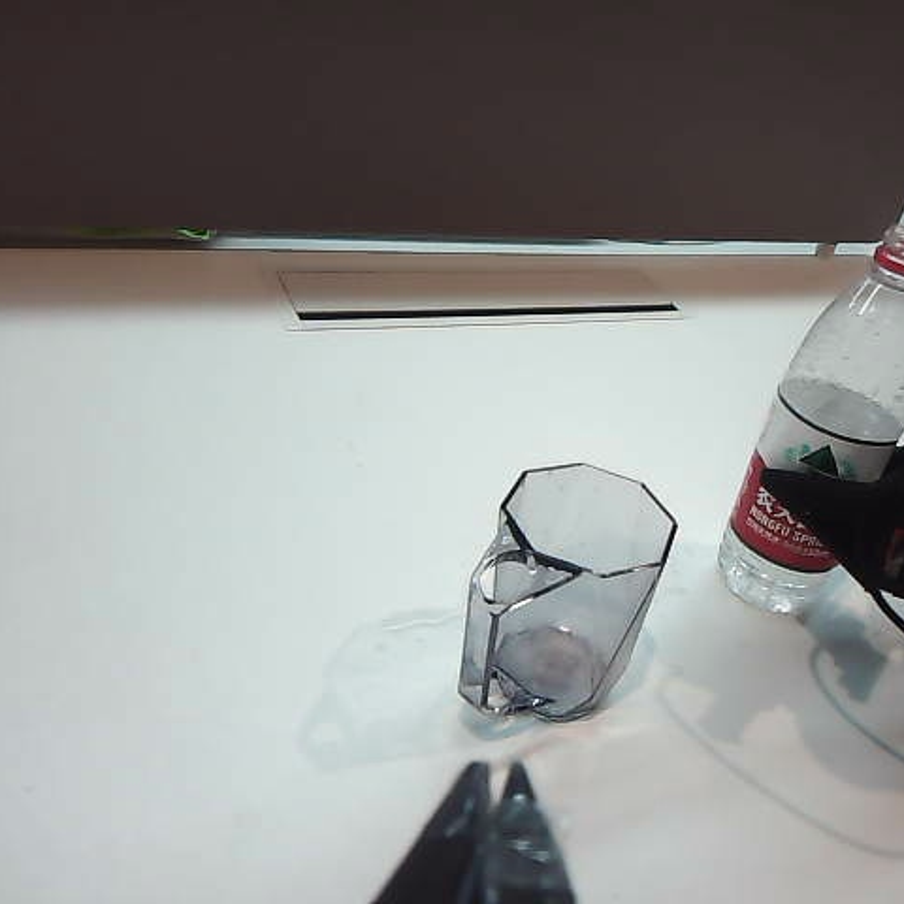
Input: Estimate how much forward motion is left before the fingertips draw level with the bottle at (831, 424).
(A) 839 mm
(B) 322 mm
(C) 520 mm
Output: B
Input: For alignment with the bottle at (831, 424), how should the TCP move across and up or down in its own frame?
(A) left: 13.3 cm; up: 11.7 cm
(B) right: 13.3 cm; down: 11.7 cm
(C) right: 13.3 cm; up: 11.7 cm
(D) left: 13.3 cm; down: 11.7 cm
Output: B
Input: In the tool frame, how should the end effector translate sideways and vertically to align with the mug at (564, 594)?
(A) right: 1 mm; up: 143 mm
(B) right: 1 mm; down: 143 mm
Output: B
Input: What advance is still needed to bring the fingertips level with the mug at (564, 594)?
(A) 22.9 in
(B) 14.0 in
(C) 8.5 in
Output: C
